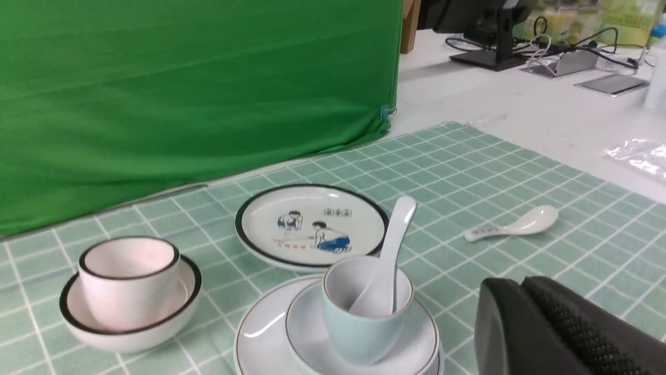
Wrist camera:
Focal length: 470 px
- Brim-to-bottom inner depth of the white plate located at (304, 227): 1.7cm
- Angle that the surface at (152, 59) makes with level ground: 87 degrees
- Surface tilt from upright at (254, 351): 69 degrees
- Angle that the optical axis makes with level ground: 29 degrees
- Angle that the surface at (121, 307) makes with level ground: 88 degrees
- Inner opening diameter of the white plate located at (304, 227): 17.6cm
